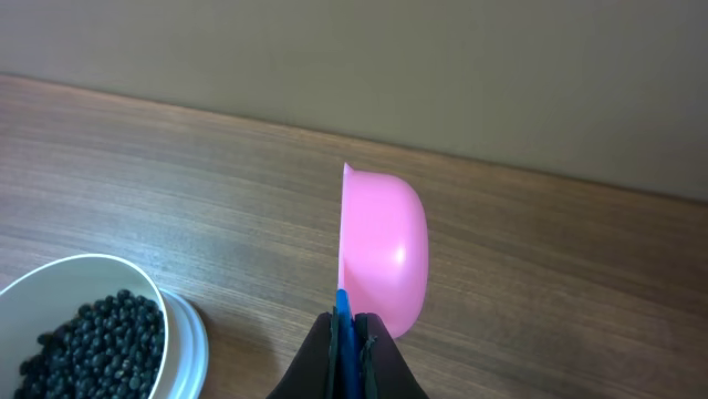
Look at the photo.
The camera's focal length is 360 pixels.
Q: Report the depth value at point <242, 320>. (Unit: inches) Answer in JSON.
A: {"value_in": 14.5}
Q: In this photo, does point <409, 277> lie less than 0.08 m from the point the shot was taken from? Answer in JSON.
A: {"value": false}
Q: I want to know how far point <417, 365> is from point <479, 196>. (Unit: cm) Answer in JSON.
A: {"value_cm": 20.3}
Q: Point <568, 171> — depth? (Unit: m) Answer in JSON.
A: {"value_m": 0.429}
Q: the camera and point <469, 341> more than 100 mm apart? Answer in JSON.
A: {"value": true}
